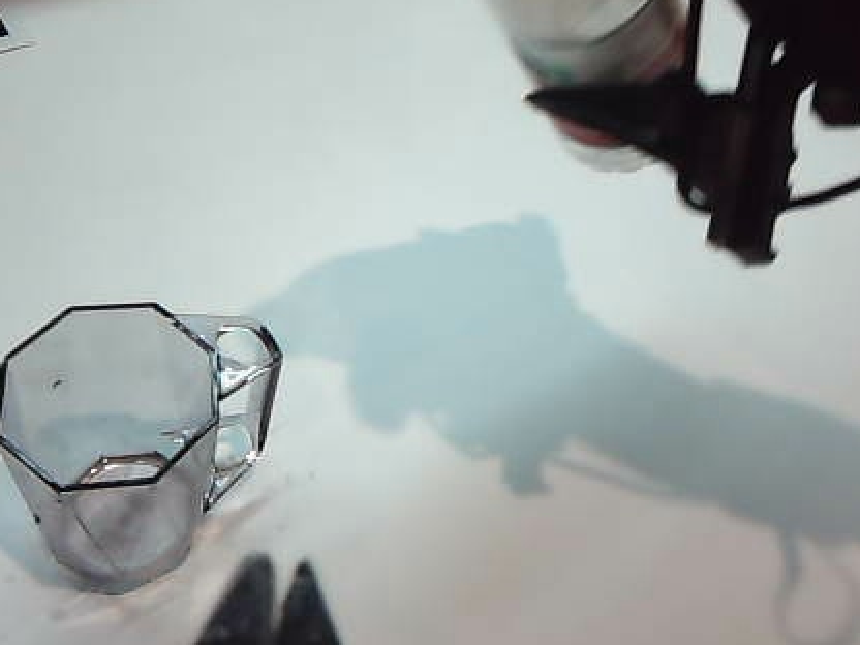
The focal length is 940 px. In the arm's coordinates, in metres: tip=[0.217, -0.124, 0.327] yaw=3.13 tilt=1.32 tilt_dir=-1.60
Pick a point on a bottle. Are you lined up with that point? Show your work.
Bottle: pixel (584, 23)
Spot straight below the gripper: below the image
Gap right in the image ~ 0.076 m
Gap up in the image ~ 0.214 m
Image right, in the arm's axes = (cos(yaw), sin(yaw)) = (cos(3.13), sin(3.13)) = (-1.000, 0.012)
Image up, in the arm's axes = (-sin(yaw), cos(yaw)) = (-0.012, -1.000)
Move = gap right * image right + gap up * image up = 0.076 * (-1.000, 0.012) + 0.214 * (-0.012, -1.000) = (-0.079, -0.213) m
Goal = tip + move = (0.217, -0.124) + (-0.079, -0.213) = (0.138, -0.337) m
Length of the move = sqrt((-0.079)**2 + (-0.213)**2) = 0.227 m
Lined up (within 0.02 m)? 0.227 >= 0.02, so no
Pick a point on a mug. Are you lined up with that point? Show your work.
Mug: pixel (133, 410)
Spot straight below the gripper: below the image
Gap right in the image ~ -0.078 m
Gap up in the image ~ 0.200 m
Image right, in the arm's axes = (cos(yaw), sin(yaw)) = (cos(3.13), sin(3.13)) = (-1.000, 0.012)
Image up, in the arm's axes = (-sin(yaw), cos(yaw)) = (-0.012, -1.000)
Move = gap right * image right + gap up * image up = -0.078 * (-1.000, 0.012) + 0.200 * (-0.012, -1.000) = (0.076, -0.201) m
Goal = tip + move = (0.217, -0.124) + (0.076, -0.201) = (0.293, -0.325) m
Length of the move = sqrt(0.076**2 + (-0.201)**2) = 0.215 m
Lined up (within 0.02 m)? 0.215 >= 0.02, so no
